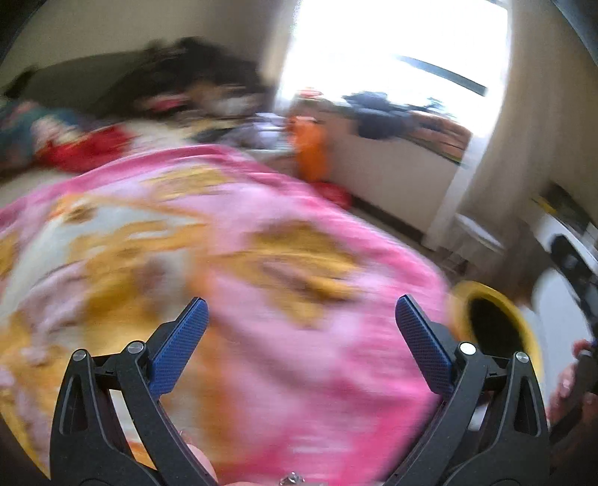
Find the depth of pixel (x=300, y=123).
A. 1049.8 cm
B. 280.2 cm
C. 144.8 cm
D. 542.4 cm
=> C. 144.8 cm
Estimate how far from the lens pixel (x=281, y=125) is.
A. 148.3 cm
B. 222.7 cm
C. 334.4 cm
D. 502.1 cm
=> A. 148.3 cm
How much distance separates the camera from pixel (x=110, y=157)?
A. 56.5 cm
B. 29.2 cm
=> A. 56.5 cm
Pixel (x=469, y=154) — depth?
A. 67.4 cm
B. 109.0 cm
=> B. 109.0 cm
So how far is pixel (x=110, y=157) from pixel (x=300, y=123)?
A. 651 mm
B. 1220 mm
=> B. 1220 mm
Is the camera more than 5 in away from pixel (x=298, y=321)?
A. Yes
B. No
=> A. Yes
